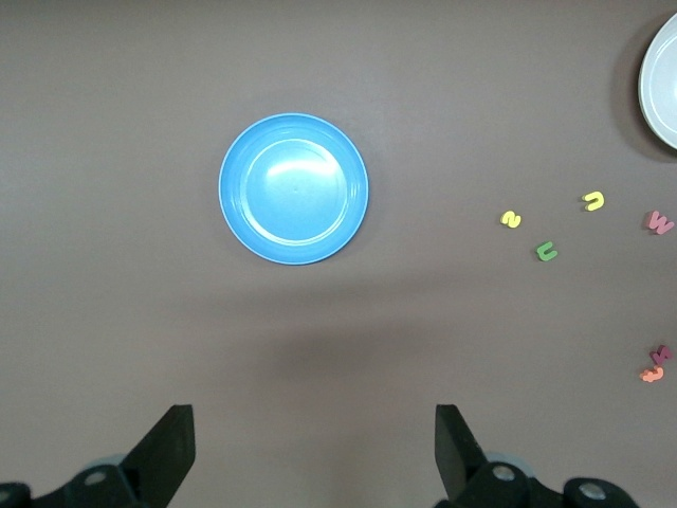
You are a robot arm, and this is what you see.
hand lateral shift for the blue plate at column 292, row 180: 0.06 m left
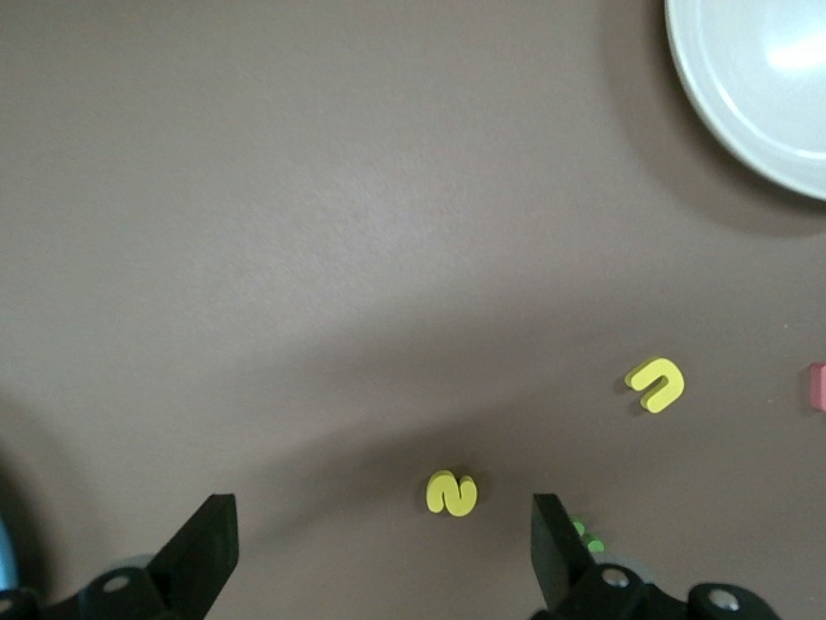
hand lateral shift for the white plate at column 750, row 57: 0.18 m right
